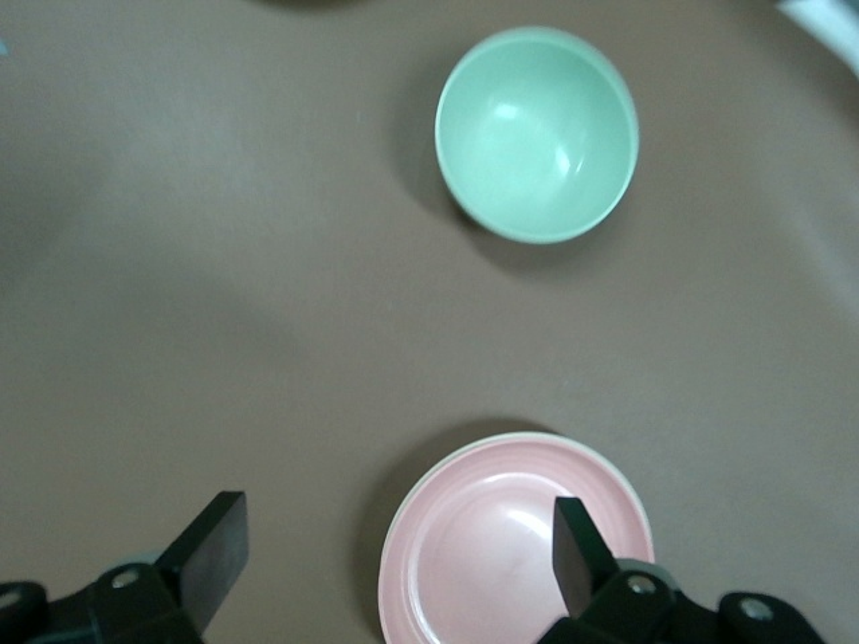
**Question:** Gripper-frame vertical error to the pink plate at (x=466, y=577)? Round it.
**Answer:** down by 0.13 metres

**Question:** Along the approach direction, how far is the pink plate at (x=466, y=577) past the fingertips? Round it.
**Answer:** about 0.19 metres

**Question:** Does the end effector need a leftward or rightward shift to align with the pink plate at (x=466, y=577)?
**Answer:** right

